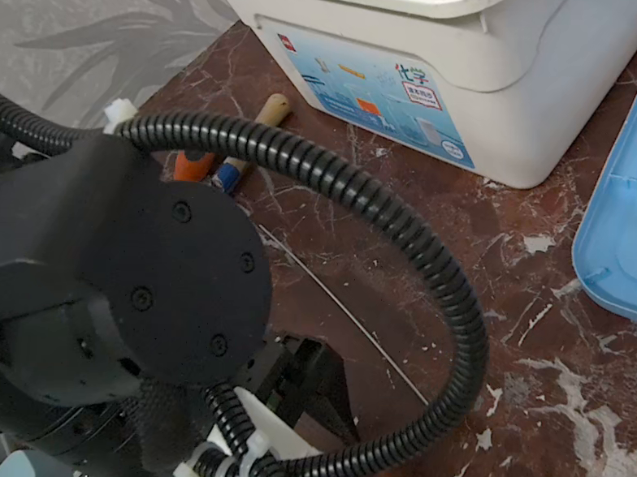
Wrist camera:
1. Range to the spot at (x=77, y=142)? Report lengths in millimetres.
I'd estimate 170 mm.
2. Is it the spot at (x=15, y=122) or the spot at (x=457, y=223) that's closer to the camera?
The spot at (x=15, y=122) is nearer.
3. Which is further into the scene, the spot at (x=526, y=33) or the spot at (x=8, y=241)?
Looks like the spot at (x=526, y=33).
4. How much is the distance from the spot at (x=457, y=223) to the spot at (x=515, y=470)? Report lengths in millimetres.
About 167 mm apart.
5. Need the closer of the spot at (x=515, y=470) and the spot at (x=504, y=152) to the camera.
The spot at (x=515, y=470) is closer.
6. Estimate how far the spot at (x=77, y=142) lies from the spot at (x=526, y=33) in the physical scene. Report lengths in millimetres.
It comes to 222 mm.
